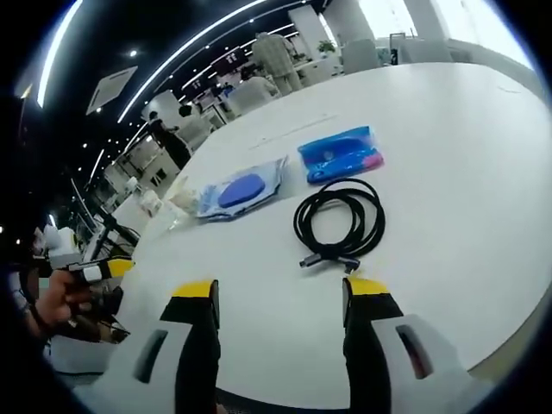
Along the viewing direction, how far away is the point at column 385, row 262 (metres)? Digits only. 0.157
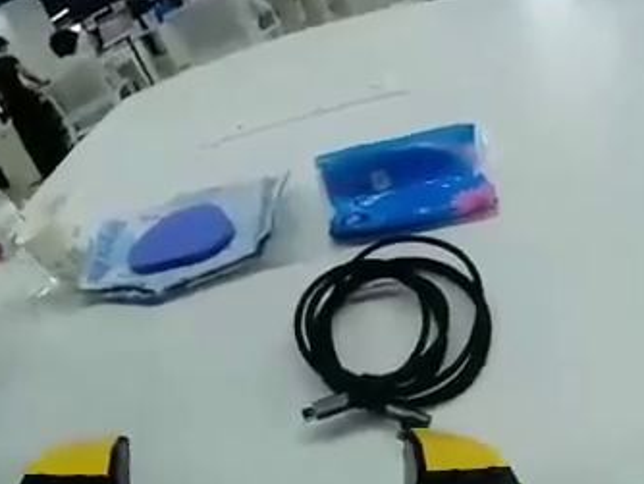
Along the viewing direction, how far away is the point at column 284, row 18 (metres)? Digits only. 2.430
